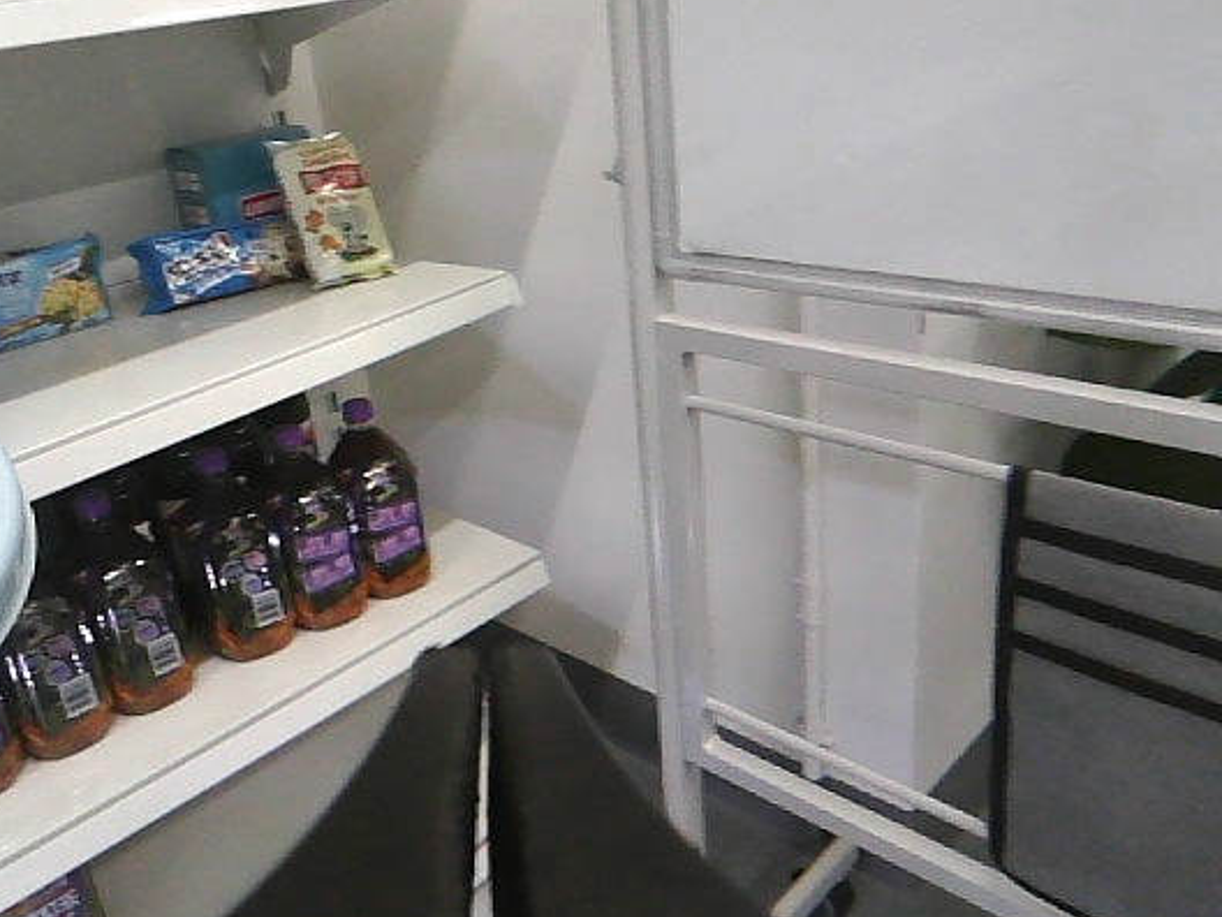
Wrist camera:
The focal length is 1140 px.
Please, the length of the snack bag at <325, 181>, in centimeters? A rough figure will do. Just the number. 14
Estimate the distance between the camera and the snack bag at <325, 181>. (Unit: centimeters) A rough figure will do. Just the number. 115
Would you say the snack bag at <325, 181> is wider than 4.2 cm? (yes/no) yes
